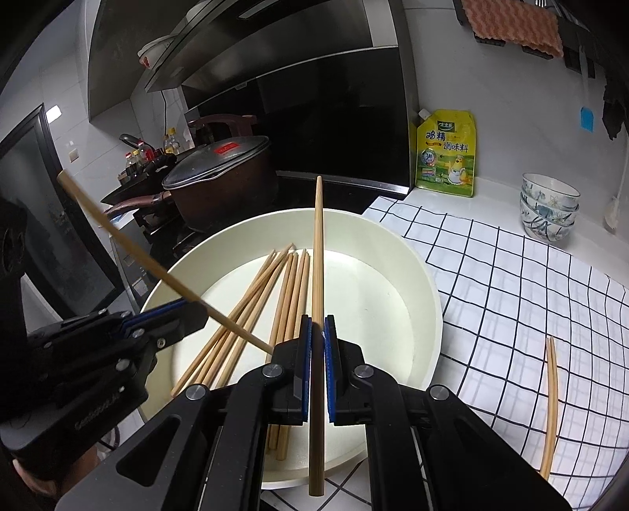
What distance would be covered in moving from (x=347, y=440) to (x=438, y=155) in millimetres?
488

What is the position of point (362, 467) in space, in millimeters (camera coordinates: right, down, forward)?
(38, 161, 144)

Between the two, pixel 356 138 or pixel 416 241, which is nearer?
pixel 416 241

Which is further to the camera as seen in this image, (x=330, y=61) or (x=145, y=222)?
(x=145, y=222)

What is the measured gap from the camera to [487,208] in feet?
1.21

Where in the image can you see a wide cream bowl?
(425, 283)

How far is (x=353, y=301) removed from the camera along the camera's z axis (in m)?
0.25

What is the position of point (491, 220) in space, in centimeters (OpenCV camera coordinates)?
(31.2, -8.6, 34.2)

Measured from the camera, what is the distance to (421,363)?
0.16 metres

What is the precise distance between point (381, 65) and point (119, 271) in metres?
0.73

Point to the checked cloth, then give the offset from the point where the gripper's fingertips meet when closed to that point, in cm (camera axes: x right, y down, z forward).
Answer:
(511, 283), offset (25.4, -1.7, 11.1)

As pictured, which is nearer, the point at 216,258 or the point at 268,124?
the point at 216,258

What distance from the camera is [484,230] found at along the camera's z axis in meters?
0.30

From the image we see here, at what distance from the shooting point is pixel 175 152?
35.58 inches

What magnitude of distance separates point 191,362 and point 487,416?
301 mm

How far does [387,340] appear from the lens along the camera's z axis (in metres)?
0.21

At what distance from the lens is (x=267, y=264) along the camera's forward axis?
0.31 metres

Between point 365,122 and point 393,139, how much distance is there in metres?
0.07

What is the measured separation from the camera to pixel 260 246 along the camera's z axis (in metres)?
0.32
